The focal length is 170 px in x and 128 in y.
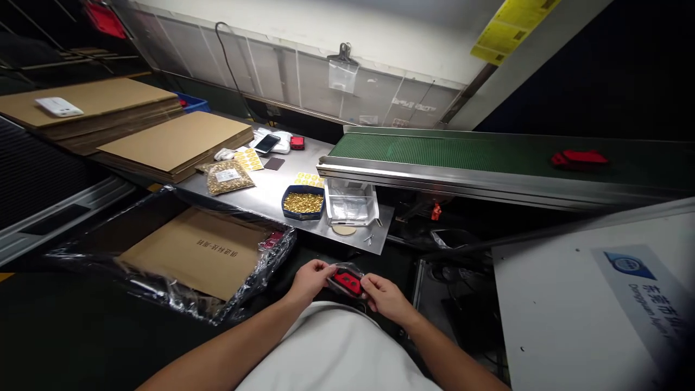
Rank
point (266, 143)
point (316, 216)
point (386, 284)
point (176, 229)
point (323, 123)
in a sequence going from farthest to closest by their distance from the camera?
point (323, 123)
point (266, 143)
point (176, 229)
point (316, 216)
point (386, 284)

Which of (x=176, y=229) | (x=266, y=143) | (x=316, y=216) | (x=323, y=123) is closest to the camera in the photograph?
(x=316, y=216)

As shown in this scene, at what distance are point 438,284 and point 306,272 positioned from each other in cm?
118.9

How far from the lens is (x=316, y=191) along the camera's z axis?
2.325 feet

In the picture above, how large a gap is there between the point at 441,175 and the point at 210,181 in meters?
0.897

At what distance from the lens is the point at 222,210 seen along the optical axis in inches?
26.84

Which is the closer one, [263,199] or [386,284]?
[386,284]

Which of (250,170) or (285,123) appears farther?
(285,123)

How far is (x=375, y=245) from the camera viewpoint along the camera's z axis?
649 mm

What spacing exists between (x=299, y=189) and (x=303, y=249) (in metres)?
0.804

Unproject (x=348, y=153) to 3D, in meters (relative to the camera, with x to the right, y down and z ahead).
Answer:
(0.015, -0.234, 0.703)

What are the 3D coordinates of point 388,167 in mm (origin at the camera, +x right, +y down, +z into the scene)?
(160, -133, 612)

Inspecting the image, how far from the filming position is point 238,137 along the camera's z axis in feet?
2.906

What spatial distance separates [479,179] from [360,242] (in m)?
0.494

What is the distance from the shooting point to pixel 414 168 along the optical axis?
0.590 meters

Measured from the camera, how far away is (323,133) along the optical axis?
1.230m

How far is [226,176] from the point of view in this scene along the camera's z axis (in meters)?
0.709

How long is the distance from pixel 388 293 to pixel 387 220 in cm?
41.8

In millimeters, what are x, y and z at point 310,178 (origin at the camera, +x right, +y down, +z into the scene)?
(-169, -108, 826)

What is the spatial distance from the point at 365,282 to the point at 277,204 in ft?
1.657

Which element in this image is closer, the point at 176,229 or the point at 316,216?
the point at 316,216

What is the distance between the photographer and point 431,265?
1.177 m

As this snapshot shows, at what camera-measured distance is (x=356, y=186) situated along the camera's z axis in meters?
0.822
